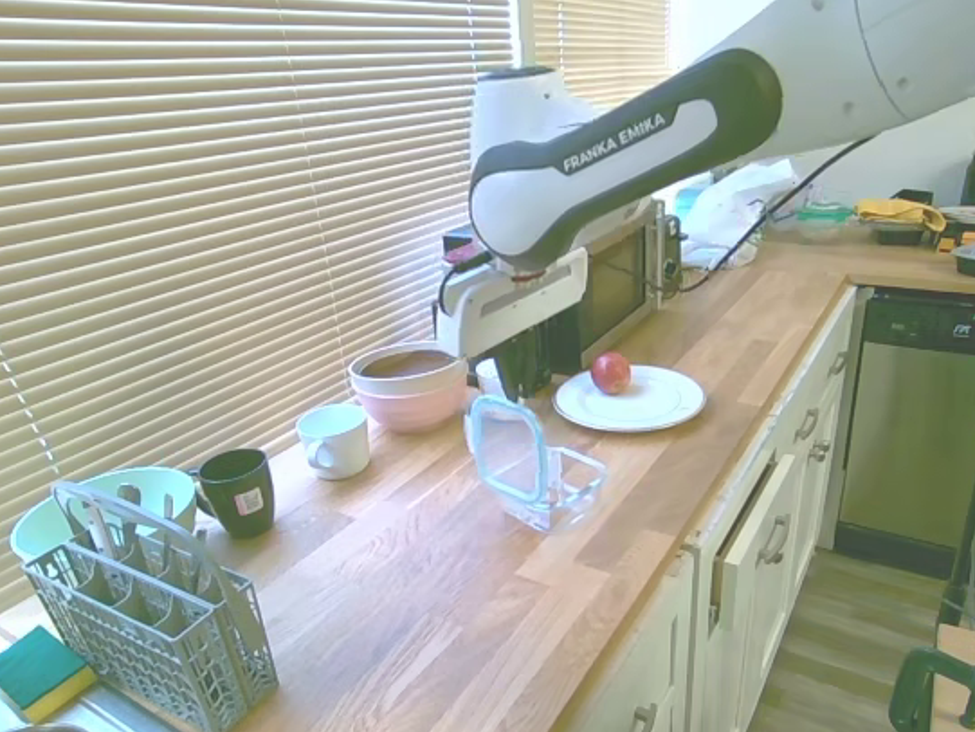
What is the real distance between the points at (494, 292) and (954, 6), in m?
0.43
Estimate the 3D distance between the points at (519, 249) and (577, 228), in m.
0.05
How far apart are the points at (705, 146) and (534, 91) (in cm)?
21.4
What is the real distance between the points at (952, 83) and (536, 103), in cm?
31.8
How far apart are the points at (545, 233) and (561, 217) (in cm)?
1.9
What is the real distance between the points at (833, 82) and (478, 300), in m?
0.36
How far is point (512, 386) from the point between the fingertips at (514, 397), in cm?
2.7
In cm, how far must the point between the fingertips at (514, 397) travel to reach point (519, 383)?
3.0
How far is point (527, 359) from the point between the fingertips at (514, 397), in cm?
5.5
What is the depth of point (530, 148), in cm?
51.7
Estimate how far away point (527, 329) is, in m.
0.77
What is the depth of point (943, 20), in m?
0.37
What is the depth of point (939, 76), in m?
0.39
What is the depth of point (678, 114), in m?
0.44
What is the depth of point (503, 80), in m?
0.60
